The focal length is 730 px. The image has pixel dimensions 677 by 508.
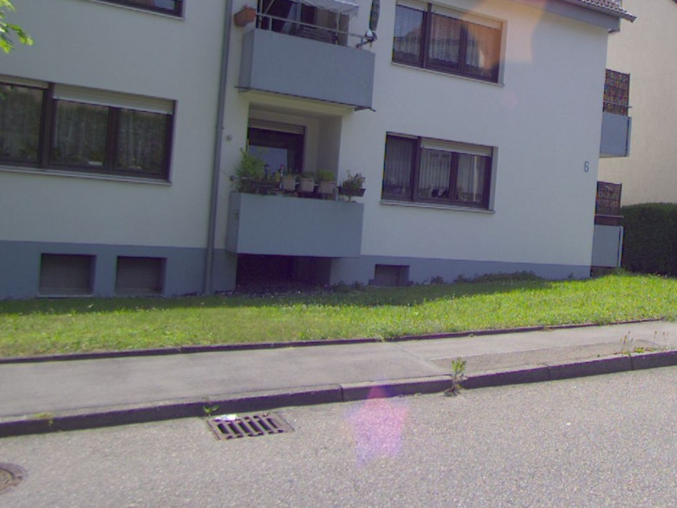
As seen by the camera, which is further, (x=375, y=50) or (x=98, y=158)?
(x=375, y=50)

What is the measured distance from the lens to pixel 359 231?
1427 cm

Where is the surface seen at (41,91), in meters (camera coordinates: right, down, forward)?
(-4.51, -2.44, 12.17)

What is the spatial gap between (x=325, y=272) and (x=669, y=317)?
7.05 metres

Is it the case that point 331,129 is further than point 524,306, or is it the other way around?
point 331,129

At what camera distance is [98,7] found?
1212 centimetres

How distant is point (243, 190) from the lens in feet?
41.1

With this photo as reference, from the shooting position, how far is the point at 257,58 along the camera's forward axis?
12.4 meters

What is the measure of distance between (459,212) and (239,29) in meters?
5.57

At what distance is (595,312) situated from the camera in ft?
28.4

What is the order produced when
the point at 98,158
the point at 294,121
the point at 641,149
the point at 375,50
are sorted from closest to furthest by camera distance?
the point at 98,158
the point at 375,50
the point at 294,121
the point at 641,149

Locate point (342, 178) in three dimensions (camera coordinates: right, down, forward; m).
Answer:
(0.10, -1.28, 12.99)

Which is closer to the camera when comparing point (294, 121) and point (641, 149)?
point (294, 121)

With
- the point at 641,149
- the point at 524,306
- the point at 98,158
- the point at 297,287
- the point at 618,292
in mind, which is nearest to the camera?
the point at 524,306

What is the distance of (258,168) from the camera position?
12.4 metres

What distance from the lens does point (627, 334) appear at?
7074 mm

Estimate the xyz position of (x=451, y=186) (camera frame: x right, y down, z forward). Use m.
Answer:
(2.43, -1.37, 15.40)

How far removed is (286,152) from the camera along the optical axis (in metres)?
15.2

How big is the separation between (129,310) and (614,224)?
13004mm

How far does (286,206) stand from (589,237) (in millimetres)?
8105

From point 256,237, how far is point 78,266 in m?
2.85

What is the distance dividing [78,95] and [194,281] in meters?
3.43

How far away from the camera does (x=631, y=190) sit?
2277 cm
